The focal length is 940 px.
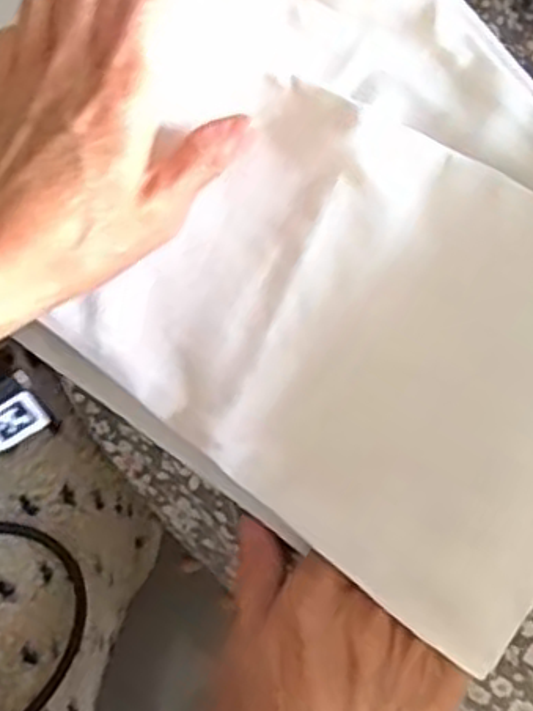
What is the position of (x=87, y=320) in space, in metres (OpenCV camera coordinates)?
(-0.074, -0.015, 0.386)

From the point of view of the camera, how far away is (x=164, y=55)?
14.30 inches

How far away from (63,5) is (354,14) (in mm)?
128

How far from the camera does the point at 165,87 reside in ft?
1.191

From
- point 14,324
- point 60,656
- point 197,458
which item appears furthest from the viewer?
point 60,656

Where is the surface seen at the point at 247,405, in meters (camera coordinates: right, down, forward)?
(-0.008, 0.019, 0.378)

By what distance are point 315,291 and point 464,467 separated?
0.090 meters

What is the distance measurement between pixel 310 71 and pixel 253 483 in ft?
0.576

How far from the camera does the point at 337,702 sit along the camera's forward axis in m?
0.347

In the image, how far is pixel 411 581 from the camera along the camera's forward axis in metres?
0.363

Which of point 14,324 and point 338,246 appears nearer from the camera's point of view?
point 14,324

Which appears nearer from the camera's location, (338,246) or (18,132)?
(18,132)

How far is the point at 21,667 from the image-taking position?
1.370 feet

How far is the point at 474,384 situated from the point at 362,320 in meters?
0.050

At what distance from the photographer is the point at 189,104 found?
14.50 inches

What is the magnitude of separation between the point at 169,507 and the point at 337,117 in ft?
0.633

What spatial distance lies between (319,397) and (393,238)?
7.1 cm

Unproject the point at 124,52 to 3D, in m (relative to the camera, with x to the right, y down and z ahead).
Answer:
(-0.052, -0.112, 0.340)

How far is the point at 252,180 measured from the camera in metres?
0.385

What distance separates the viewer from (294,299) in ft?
1.264

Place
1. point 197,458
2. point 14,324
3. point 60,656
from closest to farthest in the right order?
point 14,324 < point 197,458 < point 60,656

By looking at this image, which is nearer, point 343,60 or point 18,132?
point 18,132

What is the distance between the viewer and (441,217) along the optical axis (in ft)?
1.246
